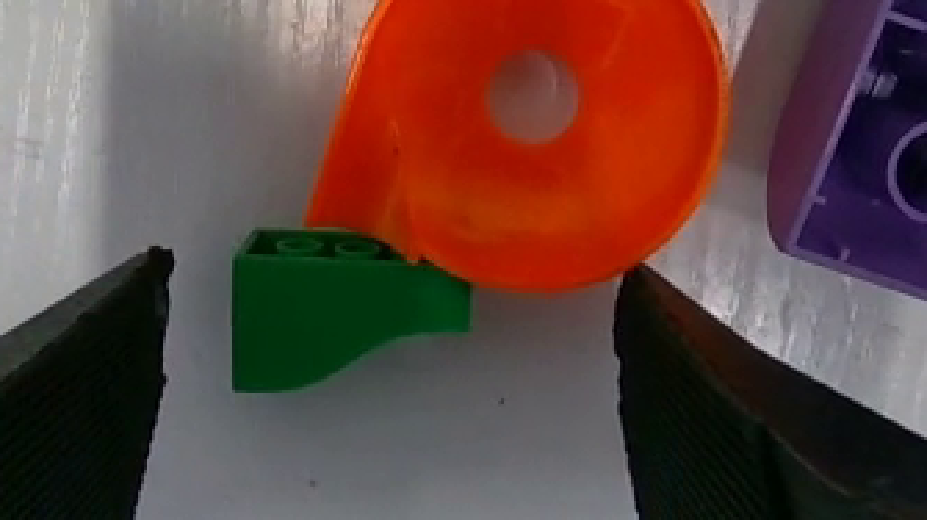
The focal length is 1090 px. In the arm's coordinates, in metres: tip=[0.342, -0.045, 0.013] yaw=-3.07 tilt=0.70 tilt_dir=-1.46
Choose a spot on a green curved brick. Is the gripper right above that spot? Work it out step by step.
Green curved brick: at (319, 294)
Spot straight below the gripper: (387, 284)
Error right in the picture: about -0.008 m
Error up in the picture: about 0.000 m
Picture right, in the arm's axes = (cos(yaw), sin(yaw)) = (cos(-3.07), sin(-3.07)) = (-0.997, -0.072)
Picture up, in the arm's axes = (-sin(yaw), cos(yaw)) = (0.072, -0.997)
Move = error right * picture right + error up * picture up = -0.008 * (-0.997, -0.072) + 0.000 * (0.072, -0.997) = (0.008, 0.001) m
Target = tip + move = (0.342, -0.045) + (0.008, 0.001) = (0.350, -0.044) m
Length of the move = sqrt(0.008^2 + 0.001^2) = 0.008 m
Lined up (within 0.02 m)? 0.008 < 0.02, so yes
